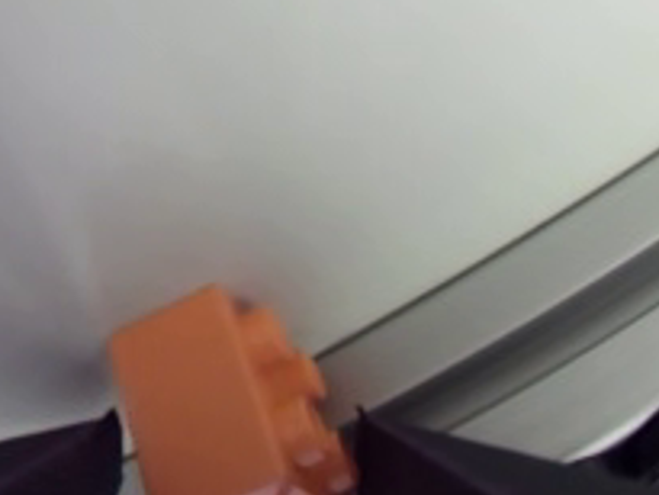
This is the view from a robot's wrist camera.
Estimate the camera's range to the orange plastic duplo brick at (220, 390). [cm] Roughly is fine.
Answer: About 10cm
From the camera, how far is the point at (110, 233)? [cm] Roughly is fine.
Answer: About 9cm
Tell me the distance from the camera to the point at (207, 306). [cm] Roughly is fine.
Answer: About 10cm
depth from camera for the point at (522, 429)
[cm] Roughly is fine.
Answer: About 11cm
